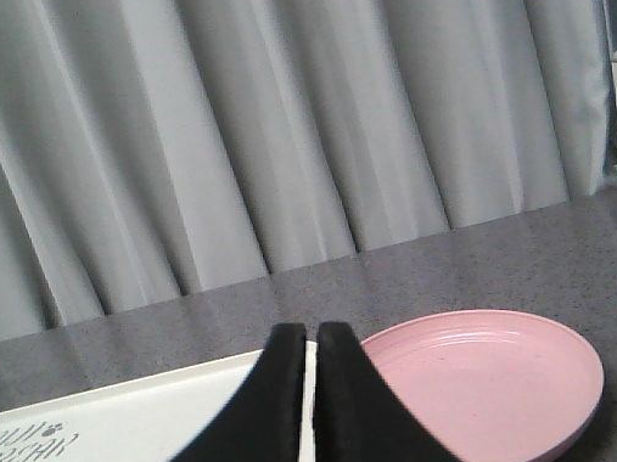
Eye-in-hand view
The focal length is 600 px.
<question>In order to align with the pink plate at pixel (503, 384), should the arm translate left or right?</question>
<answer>Right.</answer>
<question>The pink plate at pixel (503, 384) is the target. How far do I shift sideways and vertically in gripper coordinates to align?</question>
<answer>13.9 centimetres right, 19.6 centimetres down.</answer>
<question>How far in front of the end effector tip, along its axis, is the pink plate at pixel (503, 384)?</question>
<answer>25.8 centimetres.</answer>
